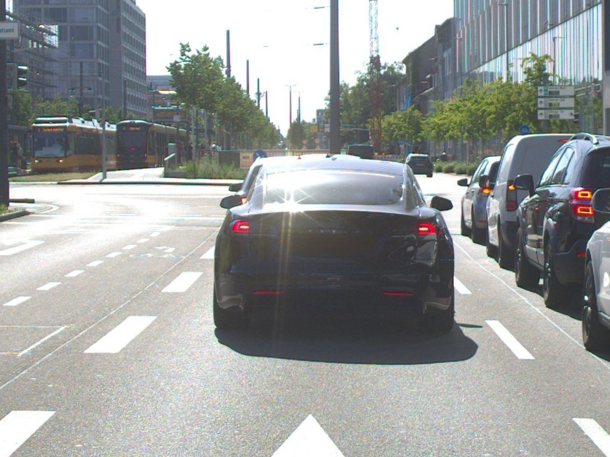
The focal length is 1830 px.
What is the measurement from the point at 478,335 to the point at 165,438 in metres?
5.97

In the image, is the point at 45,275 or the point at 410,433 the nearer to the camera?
the point at 410,433

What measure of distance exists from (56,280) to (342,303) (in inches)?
269

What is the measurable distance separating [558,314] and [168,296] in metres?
3.99

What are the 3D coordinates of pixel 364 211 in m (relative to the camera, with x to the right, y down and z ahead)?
(0.47, -0.13, 14.43)

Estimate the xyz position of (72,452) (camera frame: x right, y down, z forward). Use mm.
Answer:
(-1148, 1104, 9125)

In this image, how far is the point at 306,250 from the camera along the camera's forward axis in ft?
47.5

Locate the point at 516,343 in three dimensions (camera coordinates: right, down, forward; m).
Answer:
(1.68, 0.91, 14.53)

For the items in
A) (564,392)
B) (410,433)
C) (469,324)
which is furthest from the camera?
(469,324)

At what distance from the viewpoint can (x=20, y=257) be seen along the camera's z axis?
24166 millimetres

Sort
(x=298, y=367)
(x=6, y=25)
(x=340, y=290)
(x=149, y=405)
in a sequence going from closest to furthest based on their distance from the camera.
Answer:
(x=149, y=405)
(x=298, y=367)
(x=340, y=290)
(x=6, y=25)

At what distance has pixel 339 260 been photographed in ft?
46.9

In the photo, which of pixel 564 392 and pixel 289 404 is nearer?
pixel 289 404

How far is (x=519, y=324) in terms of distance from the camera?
1619 cm

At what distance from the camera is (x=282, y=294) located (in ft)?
47.3

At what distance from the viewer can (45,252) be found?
83.2 feet

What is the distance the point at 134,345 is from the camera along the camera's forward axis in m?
14.0

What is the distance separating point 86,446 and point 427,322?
218 inches

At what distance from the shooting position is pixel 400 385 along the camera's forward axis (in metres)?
11.9

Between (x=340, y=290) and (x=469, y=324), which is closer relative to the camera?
(x=340, y=290)

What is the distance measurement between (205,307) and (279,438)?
7822 mm

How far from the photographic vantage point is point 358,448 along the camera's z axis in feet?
30.4

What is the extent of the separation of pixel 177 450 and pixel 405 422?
1499mm
